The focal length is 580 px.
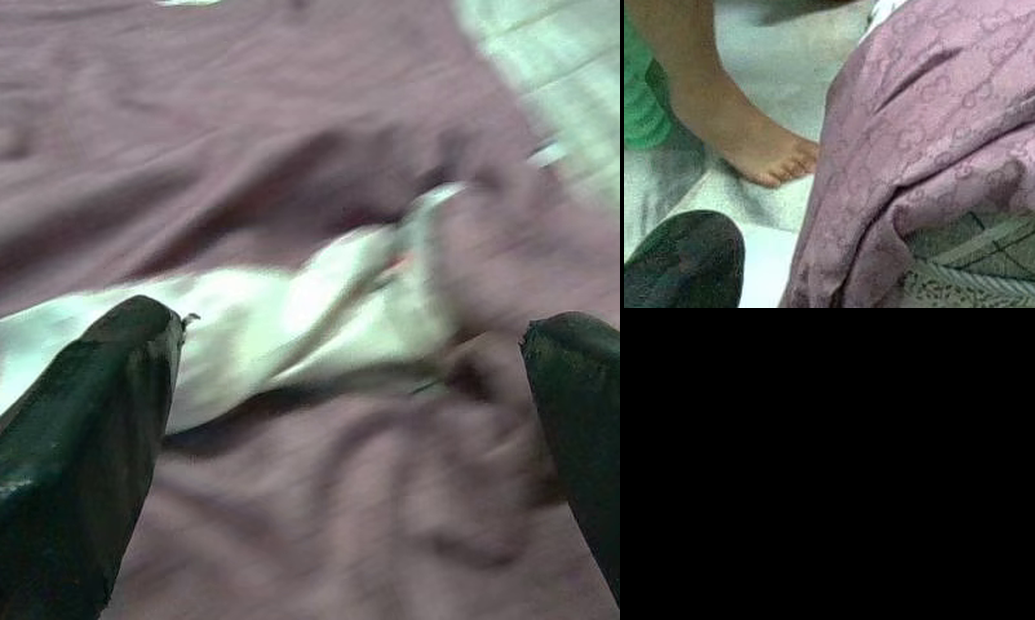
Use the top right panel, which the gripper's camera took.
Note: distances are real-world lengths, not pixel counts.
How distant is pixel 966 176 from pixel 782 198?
0.64 m

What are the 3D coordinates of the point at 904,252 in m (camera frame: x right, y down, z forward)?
(0.036, 0.048, 0.274)

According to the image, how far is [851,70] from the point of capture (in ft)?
1.08

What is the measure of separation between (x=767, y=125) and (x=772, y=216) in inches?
5.19

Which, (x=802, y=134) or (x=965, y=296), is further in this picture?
(x=802, y=134)

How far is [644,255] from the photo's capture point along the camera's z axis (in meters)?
0.08

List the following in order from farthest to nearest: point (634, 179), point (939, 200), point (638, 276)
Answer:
1. point (634, 179)
2. point (939, 200)
3. point (638, 276)

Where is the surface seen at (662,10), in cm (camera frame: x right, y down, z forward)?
(-19.0, -16.2, 70.0)

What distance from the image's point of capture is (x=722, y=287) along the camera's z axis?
0.299ft

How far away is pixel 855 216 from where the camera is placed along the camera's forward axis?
27.5 centimetres

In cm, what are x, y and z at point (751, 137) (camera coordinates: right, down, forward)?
(-11.2, -2.2, 84.7)

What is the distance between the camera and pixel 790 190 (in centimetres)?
88.0

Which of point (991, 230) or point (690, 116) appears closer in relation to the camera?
point (991, 230)

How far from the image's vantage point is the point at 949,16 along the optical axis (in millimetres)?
297

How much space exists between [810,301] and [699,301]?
0.24m

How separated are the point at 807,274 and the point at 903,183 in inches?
3.42

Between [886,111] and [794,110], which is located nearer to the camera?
[886,111]

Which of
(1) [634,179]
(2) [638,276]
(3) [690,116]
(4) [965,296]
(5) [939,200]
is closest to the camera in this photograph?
(2) [638,276]

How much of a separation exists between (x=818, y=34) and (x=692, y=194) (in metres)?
0.39

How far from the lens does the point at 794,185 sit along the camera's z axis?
34.82 inches

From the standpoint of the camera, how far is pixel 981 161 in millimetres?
246

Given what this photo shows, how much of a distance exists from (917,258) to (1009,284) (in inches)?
2.02

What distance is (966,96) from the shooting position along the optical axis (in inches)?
10.20
